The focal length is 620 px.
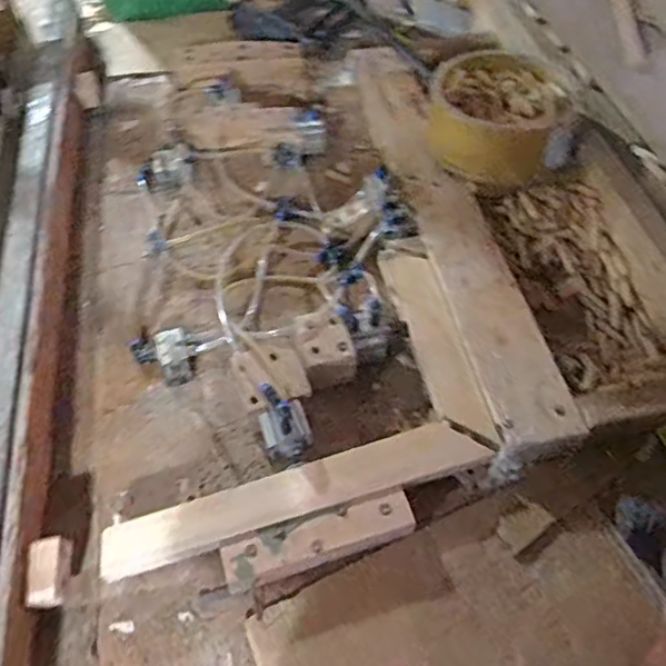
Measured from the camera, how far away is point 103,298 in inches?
36.25

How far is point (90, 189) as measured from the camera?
3.386 feet

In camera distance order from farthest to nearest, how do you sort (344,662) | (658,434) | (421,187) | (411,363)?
(421,187) → (411,363) → (658,434) → (344,662)

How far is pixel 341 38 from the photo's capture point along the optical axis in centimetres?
120.2

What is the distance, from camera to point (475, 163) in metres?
0.934

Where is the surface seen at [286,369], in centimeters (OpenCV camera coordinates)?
(-5.9, 4.2, 77.8)

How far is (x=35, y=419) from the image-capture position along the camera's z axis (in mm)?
756

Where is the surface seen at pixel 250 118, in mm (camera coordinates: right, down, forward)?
(-143, -371, 1032)

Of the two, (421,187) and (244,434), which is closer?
(244,434)

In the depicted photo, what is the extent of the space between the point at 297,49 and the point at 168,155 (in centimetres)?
37.5

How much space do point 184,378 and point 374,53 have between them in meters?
0.731

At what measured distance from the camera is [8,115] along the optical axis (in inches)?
41.38

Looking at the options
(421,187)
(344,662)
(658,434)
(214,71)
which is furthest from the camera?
(214,71)

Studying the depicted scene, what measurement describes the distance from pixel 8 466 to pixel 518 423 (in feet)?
1.901

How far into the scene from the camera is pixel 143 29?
4.292 ft

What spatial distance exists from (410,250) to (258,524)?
1.407 ft

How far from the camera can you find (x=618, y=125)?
93.9 cm

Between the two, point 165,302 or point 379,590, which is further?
point 165,302

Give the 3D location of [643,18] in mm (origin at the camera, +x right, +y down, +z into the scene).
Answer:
(493, -501, 965)

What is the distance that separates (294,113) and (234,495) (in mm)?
633

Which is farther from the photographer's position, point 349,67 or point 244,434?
point 349,67

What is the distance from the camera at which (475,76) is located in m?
0.974

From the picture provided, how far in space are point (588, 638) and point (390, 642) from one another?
206 mm
